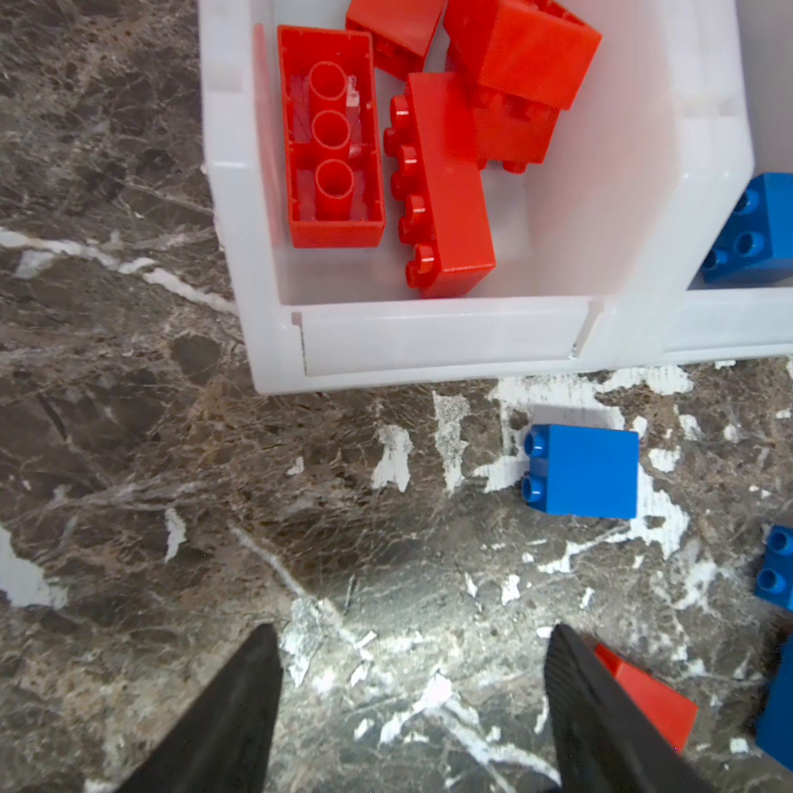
Input: Relative to the small red lego near (671, 712), does the gripper go away from or toward it when sliding slightly left in the camera's view?
Output: away from
Input: After mirroring the image top-to-bottom, on which side of the gripper, left or right, would the small red lego near (671, 712) sit?
Output: right
